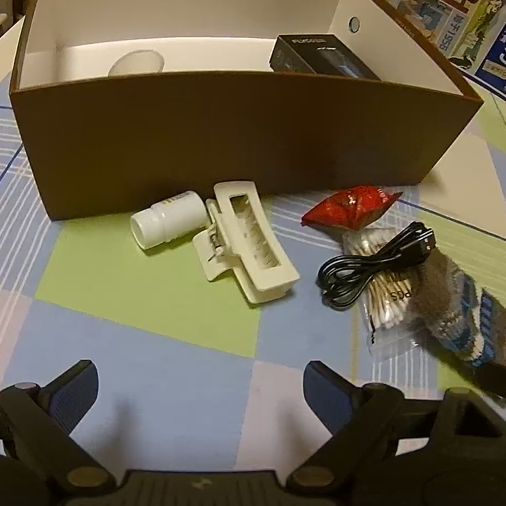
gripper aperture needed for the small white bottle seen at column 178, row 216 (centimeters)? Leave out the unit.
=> 3
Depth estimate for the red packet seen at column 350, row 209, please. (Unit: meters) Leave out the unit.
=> 0.26
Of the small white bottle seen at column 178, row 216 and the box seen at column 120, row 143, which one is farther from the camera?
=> small white bottle
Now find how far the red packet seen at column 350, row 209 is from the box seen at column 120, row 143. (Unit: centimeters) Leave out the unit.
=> 16
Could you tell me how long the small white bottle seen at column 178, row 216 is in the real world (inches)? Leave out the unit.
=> 2
